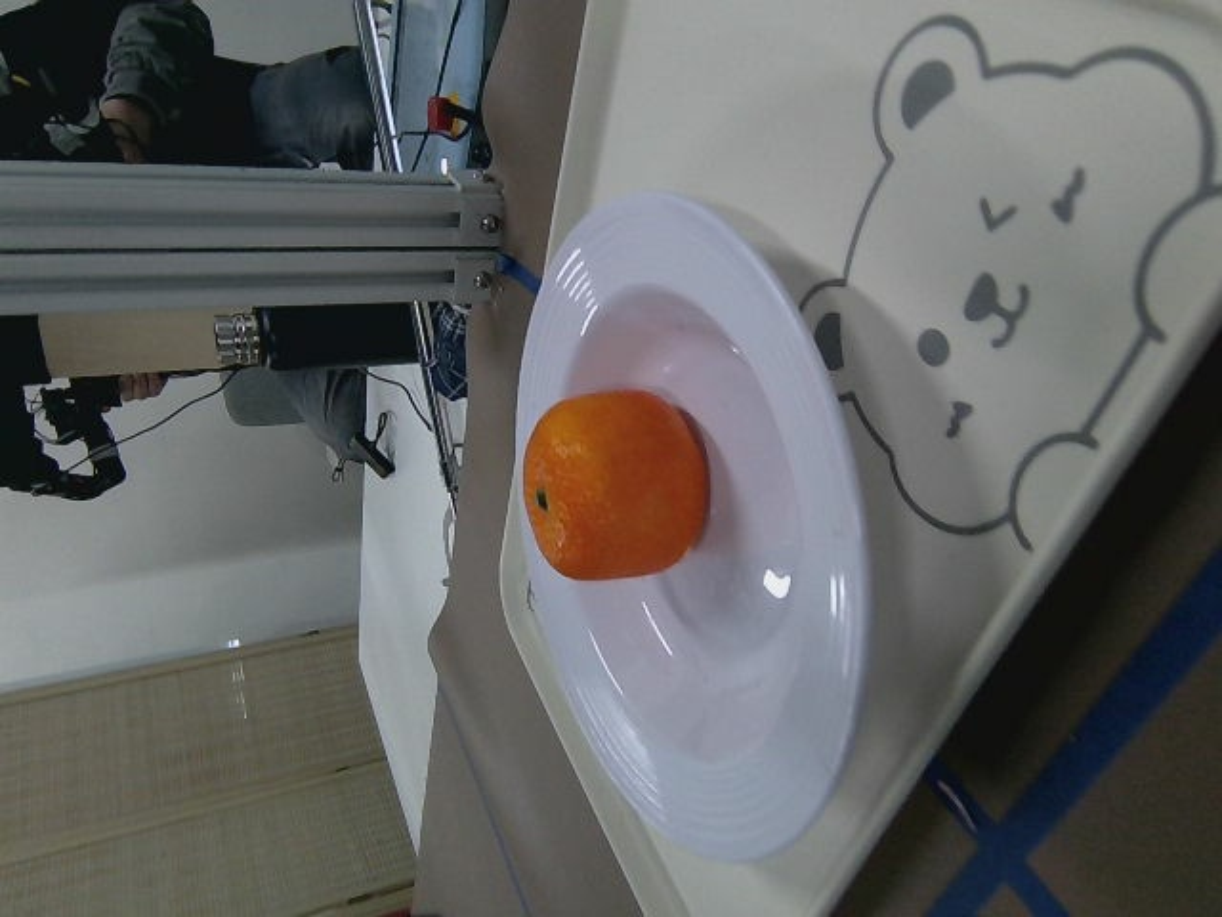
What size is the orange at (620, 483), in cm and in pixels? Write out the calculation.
Actual span ≈ 6.7 cm
Edges: (523, 493), (707, 475)
Span in the image = √((707 - 523)² + (493 - 475)²) = 185 px
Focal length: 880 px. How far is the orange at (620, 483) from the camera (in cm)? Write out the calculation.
Distance from the camera = focal length × actual span / span in the image = 880 × 6.7 / 185 = 31.9 cm
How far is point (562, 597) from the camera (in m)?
0.401
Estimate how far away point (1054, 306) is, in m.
0.192
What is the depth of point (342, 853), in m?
1.937
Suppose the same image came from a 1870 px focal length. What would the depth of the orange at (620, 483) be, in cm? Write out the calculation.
Distance from the camera = focal length × actual span / span in the image = 1870 × 6.7 / 185 = 67.7 cm
